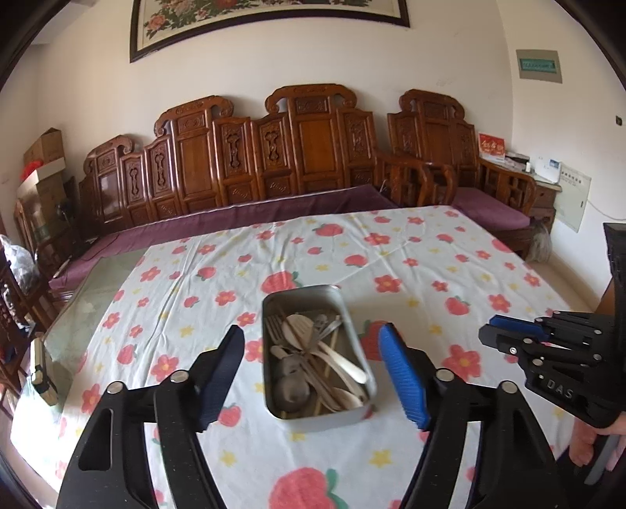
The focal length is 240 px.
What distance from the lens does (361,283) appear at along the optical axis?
0.464 metres

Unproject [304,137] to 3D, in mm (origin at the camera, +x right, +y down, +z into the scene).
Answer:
(-43, -721, 1207)

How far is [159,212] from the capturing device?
1.252 metres

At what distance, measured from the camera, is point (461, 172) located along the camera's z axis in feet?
4.330

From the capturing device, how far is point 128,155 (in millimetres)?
1089

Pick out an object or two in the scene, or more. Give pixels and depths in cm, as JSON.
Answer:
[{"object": "grey metal tin", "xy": [348, 317], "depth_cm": 32.6}]

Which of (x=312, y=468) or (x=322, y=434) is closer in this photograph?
(x=312, y=468)

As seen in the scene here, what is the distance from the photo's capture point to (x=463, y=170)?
131.6 cm

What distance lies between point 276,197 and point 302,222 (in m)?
0.656

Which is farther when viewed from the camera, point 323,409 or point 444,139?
point 444,139

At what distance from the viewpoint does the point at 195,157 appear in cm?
117.5

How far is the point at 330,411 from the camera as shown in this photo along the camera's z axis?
25.3 centimetres

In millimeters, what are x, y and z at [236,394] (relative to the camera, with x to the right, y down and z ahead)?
(-104, 175, 285)

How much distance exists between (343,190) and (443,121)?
0.876m

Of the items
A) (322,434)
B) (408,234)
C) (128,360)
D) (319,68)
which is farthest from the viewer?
(319,68)

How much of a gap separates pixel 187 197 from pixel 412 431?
147.3cm

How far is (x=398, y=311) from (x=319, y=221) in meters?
0.406

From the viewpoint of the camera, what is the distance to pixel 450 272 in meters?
0.465
